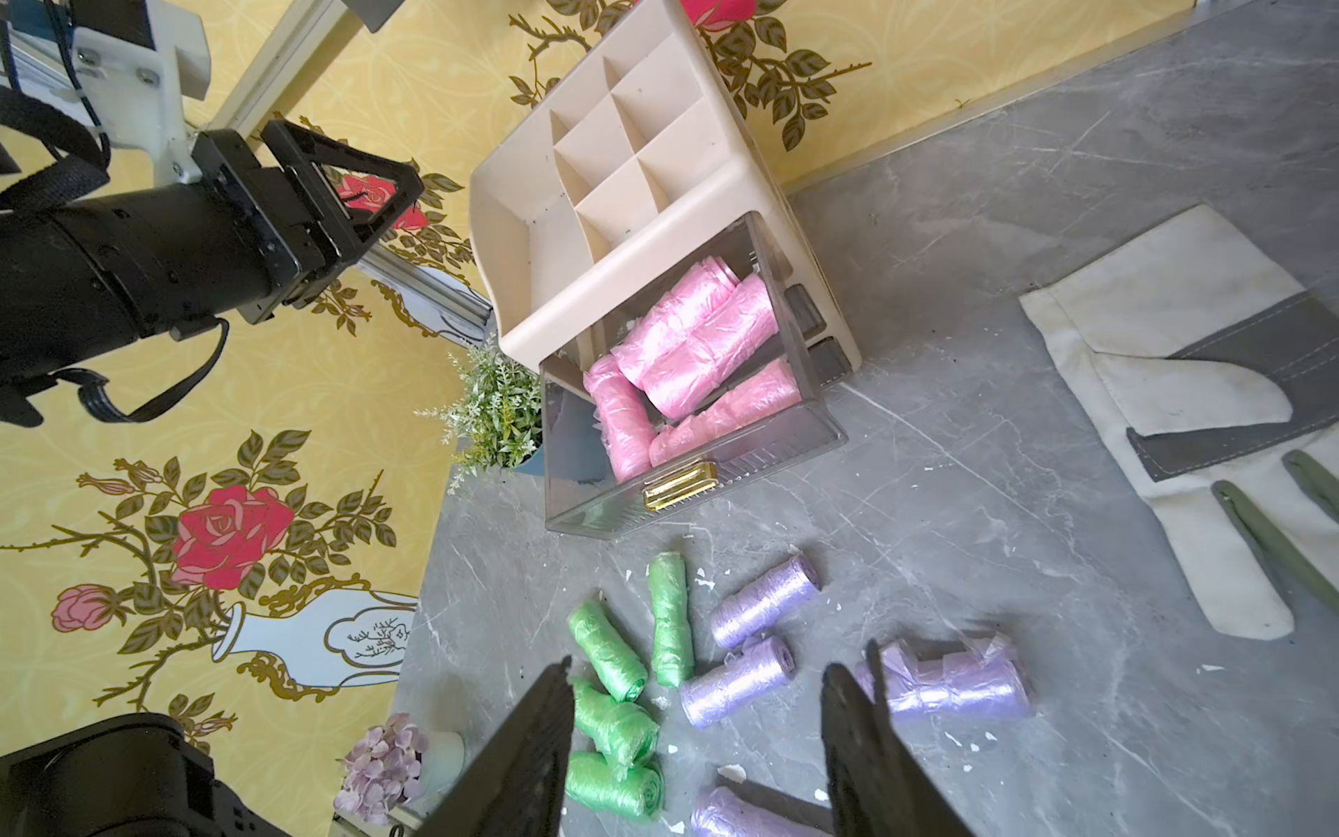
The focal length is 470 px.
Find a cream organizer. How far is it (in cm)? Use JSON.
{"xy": [625, 172], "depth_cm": 29.4}
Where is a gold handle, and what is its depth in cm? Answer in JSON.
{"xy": [690, 480], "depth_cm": 26.5}
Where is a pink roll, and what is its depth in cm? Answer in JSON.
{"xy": [704, 289], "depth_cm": 31.2}
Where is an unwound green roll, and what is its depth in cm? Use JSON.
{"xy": [621, 669], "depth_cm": 45.1}
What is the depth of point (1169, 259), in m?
0.346
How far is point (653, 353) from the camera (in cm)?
32.6
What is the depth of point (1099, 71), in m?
0.426
